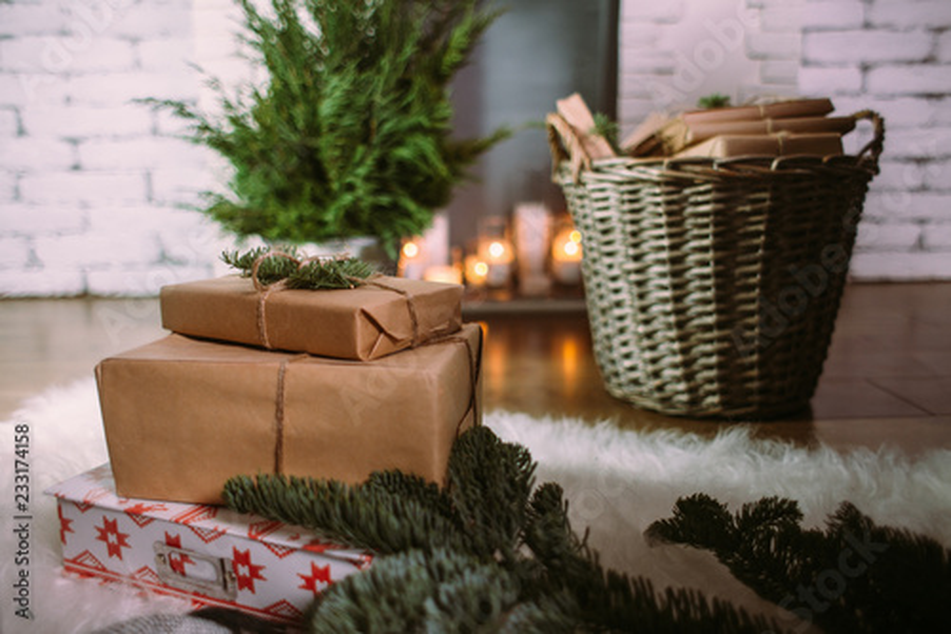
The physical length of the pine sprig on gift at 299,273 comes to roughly 15.0 cm.
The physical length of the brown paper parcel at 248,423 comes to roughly 34.6 cm.
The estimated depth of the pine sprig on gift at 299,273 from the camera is 90.3 cm.
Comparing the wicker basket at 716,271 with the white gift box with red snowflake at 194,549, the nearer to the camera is the white gift box with red snowflake.
